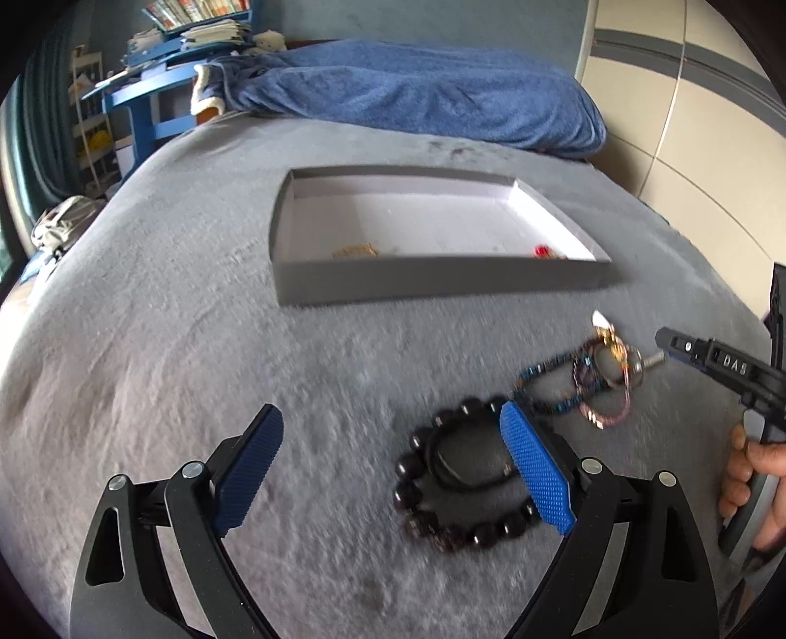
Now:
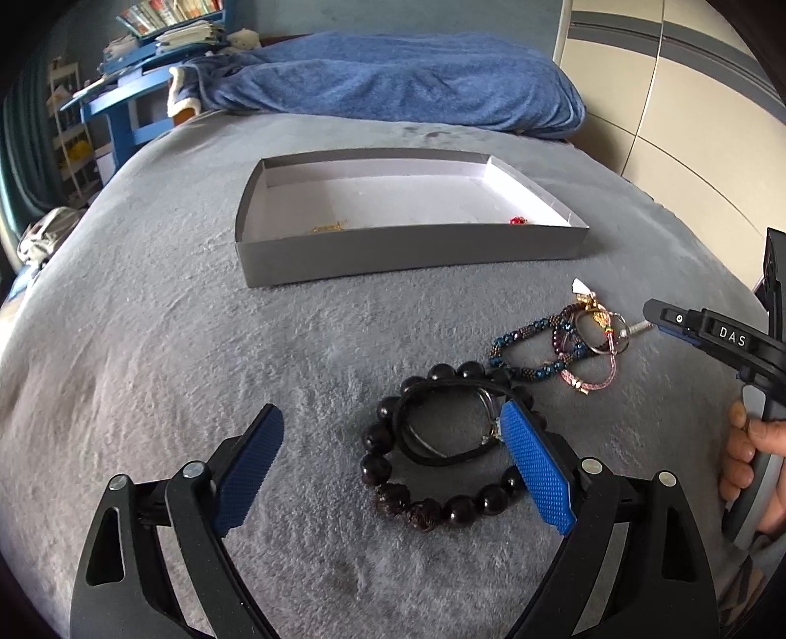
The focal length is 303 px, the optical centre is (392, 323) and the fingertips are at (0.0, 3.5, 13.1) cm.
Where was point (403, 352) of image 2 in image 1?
[433, 382]
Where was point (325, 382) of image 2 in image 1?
[358, 409]
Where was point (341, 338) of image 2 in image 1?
[374, 365]
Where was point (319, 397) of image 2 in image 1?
[352, 423]
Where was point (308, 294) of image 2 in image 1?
[339, 317]
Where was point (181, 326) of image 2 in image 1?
[208, 340]
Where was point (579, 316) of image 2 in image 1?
[598, 350]
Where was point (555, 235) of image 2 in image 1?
[578, 268]
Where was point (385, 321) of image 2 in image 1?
[417, 350]
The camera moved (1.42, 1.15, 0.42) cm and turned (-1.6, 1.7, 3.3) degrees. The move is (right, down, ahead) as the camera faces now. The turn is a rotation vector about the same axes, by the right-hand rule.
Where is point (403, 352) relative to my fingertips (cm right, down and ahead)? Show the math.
Match in image 1: (433, 382)
Lens distortion: small
Corrected for the turn = (433, 382) rotated by (1.6, -1.7, -3.3) degrees = (427, 371)
Disparity in x = 427 - 403 = 24 px
Pixels from centre = 427 - 392 = 35 px
Depth = (focal length * move right - pixels from centre * move ahead) / disparity = (303 * 1.42 - 35 * 0.42) / 24 = (430.26 - 14.7) / 24 = 415.56 / 24 = 17.3 cm
Right of the camera = (x - centre x) * depth / focal length = (403 - 392) * 17.3 / 303 = 0.6 cm
Down from the camera = (y - centre y) * depth / focal length = (352 - 323) * 17.3 / 303 = 1.7 cm
From the fingertips = (right, down, depth) - fingertips = (0.6, 1.7, 17.3) - (0.0, 3.5, 13.1) = (0.6, -1.8, 4.2) cm
Between the fingers? no
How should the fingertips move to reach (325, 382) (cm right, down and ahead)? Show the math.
Match in image 1: (358, 409)
Lens distortion: small
Corrected for the turn = (358, 409) rotated by (1.6, -1.7, -3.3) degrees = (354, 402)
Disparity in x = 354 - 325 = 29 px
Pixels from centre = 354 - 392 = -38 px
Depth = (focal length * move right - pixels from centre * move ahead) / disparity = (303 * 1.42 - (-38) * 0.42) / 29 = (430.26 - (-15.96)) / 29 = 446.22 / 29 = 15.4 cm
Right of the camera = (x - centre x) * depth / focal length = (325 - 392) * 15.4 / 303 = -3.4 cm
Down from the camera = (y - centre y) * depth / focal length = (382 - 323) * 15.4 / 303 = 3.0 cm
From the fingertips = (right, down, depth) - fingertips = (-3.4, 3.0, 15.4) - (0.0, 3.5, 13.1) = (-3.4, -0.5, 2.3) cm
Between the fingers? no
